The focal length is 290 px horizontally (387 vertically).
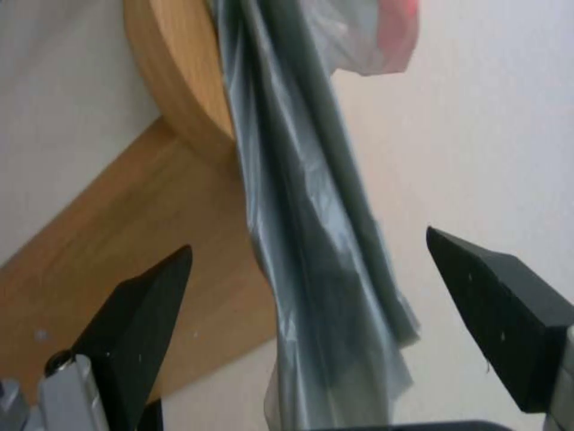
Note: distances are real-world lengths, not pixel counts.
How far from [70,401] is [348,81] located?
427mm

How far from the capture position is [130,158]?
4.63 inches

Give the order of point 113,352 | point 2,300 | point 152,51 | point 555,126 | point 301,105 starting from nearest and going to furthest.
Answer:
point 113,352, point 152,51, point 301,105, point 2,300, point 555,126

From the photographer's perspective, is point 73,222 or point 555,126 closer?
point 73,222

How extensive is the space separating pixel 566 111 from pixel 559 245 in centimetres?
11.0

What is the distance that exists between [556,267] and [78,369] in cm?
37.8

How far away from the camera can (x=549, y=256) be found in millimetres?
283

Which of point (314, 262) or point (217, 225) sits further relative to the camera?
point (217, 225)

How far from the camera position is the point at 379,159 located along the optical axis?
380mm

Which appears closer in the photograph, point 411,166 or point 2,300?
point 2,300

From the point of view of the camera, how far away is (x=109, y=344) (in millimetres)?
72

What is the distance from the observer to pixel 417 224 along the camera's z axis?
1.128 feet

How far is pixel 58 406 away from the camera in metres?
0.06

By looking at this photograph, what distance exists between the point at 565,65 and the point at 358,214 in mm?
365

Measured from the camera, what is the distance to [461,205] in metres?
0.33

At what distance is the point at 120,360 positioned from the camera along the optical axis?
7.3 cm

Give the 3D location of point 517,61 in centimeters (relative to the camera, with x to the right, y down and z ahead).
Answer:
(26.8, -13.5, 33.2)

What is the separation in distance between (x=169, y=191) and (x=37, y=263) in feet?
0.24

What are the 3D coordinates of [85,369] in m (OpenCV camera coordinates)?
(-0.046, 0.026, 0.066)

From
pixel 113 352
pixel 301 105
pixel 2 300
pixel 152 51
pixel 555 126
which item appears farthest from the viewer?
pixel 555 126

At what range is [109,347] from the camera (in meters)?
0.07

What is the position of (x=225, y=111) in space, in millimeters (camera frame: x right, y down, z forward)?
(-25, -32, 119)

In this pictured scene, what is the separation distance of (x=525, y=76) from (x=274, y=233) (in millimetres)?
373
